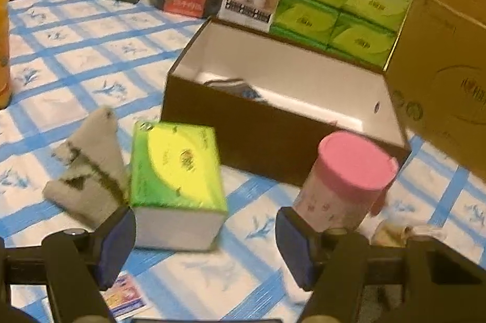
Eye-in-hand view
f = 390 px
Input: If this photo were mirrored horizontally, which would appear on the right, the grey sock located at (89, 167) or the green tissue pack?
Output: The grey sock.
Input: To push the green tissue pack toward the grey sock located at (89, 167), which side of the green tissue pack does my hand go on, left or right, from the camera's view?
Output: Right.
